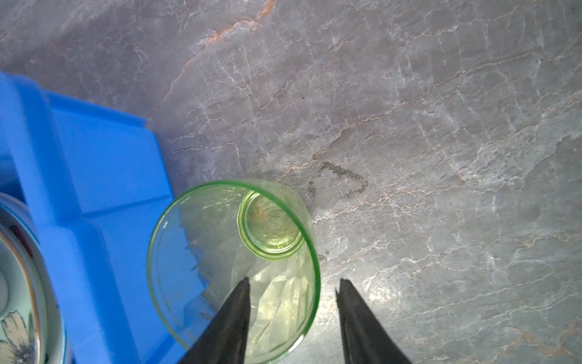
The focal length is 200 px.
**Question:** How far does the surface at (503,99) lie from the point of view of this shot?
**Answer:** 15.2cm.

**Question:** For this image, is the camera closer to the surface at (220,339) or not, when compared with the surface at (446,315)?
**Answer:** Yes.

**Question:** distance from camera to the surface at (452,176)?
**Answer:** 16.0cm.

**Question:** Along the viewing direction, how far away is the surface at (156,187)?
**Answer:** 17.1cm.

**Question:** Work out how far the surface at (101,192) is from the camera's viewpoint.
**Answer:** 12.1cm.

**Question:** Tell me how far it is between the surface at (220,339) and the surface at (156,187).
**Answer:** 14.9cm.

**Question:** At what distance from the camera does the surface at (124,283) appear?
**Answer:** 11.6cm.

